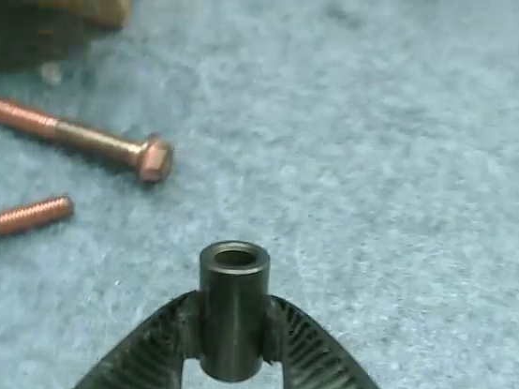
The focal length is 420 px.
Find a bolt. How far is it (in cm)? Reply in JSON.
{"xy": [151, 157], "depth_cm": 16.3}
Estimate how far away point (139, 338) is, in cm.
10.1
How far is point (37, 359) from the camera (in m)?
0.17
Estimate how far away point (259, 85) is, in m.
0.18
